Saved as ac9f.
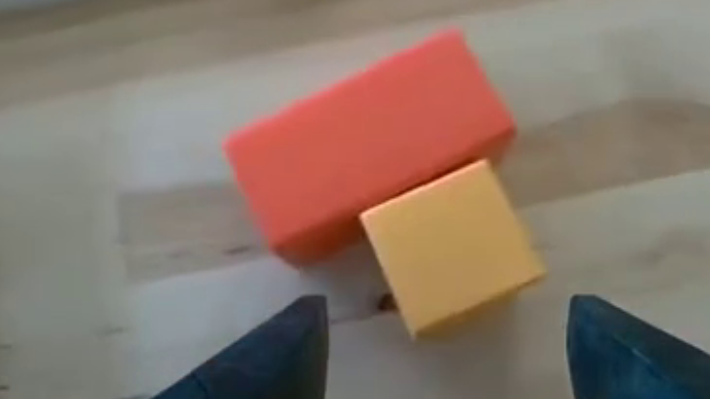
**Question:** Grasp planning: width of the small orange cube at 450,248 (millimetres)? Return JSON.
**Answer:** {"value_mm": 31}

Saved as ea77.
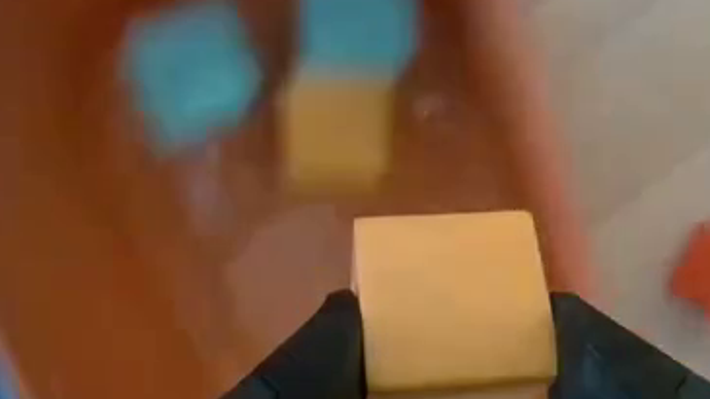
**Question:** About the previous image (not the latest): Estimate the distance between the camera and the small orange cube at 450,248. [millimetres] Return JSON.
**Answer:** {"value_mm": 136}

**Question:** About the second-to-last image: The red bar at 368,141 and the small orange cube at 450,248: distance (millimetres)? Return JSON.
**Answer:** {"value_mm": 30}

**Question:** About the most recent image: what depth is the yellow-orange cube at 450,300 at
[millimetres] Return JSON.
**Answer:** {"value_mm": 102}

